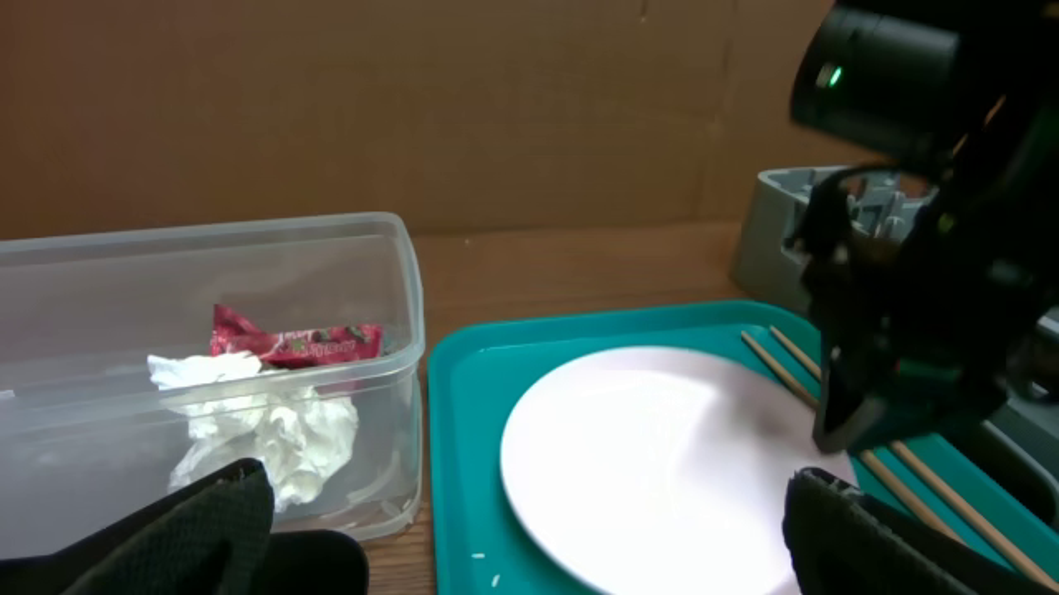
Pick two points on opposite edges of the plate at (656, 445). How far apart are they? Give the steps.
Physical size ≈ 20.1 cm
Edge pixels: (501, 468), (852, 473)
Size in the image = √((852 - 501)² + (473 - 468)²) = 351 px
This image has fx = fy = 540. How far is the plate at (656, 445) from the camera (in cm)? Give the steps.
Depth = focal length × physical size / size in the image = 540 × 20.1 / 351 = 30.9 cm
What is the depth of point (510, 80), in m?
0.544
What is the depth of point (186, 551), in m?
0.073
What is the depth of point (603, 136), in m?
0.586
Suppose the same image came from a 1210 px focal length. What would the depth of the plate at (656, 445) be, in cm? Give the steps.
Depth = focal length × physical size / size in the image = 1210 × 20.1 / 351 = 69.3 cm
